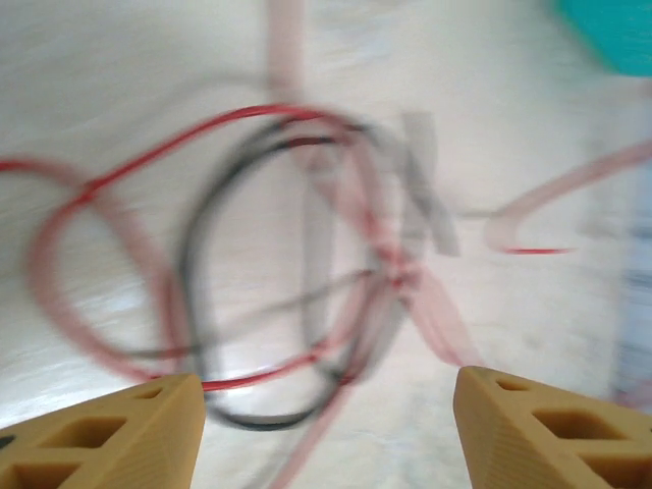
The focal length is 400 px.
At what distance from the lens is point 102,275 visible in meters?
0.128

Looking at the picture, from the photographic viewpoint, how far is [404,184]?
0.222 m

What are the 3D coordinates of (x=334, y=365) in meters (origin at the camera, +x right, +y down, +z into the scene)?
(0.006, 0.062, 0.201)

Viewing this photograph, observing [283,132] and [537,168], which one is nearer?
[283,132]

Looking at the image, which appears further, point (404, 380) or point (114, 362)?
point (404, 380)

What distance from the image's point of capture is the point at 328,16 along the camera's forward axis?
176 millimetres

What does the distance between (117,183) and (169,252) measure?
2.9cm

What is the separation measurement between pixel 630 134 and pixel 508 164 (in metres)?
0.333

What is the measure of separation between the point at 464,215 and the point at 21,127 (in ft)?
0.780

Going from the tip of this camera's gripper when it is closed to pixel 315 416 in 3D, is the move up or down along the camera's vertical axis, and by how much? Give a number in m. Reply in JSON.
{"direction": "down", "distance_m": 0.052}

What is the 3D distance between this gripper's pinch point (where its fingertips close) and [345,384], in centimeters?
12.2

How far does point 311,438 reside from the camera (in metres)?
0.195

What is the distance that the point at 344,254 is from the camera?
198 millimetres

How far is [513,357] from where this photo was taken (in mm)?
341

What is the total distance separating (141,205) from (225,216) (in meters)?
0.032

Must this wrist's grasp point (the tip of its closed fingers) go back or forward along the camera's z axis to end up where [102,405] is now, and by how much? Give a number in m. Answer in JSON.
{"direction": "back", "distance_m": 0.019}

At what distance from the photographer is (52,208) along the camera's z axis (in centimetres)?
11.8

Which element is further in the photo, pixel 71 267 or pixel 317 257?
pixel 317 257

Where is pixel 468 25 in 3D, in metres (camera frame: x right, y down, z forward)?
(0.092, -0.135, 0.247)

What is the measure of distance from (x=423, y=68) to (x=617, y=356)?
25.59 inches

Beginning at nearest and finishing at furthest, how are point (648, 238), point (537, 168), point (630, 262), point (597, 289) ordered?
point (537, 168)
point (597, 289)
point (630, 262)
point (648, 238)

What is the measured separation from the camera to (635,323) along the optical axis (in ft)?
2.027

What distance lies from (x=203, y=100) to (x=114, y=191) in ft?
0.148

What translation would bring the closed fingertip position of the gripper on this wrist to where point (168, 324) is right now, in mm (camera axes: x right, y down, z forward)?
(-57, -4, 50)

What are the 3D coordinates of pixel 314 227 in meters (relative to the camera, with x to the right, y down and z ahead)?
(-0.004, -0.007, 0.183)

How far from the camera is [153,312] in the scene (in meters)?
0.140

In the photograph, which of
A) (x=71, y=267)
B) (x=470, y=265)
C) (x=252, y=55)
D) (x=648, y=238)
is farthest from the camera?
(x=648, y=238)
